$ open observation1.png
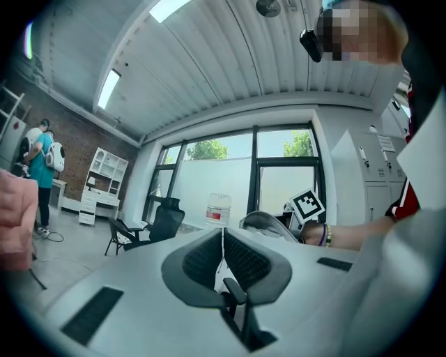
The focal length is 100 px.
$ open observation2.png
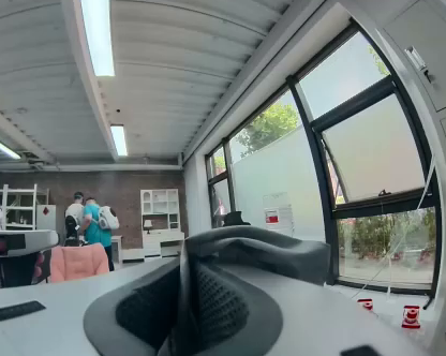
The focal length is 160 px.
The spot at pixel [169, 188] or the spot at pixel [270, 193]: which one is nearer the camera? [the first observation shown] the spot at pixel [270, 193]
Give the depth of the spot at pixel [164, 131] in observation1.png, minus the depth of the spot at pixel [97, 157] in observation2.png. -4.3 ft
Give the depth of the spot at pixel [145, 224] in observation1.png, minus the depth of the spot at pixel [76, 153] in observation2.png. -3.5 ft
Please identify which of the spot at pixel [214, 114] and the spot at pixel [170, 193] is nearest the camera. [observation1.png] the spot at pixel [214, 114]
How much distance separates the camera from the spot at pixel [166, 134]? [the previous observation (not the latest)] 8.8 ft
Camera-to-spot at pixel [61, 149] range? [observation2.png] 9.7 ft
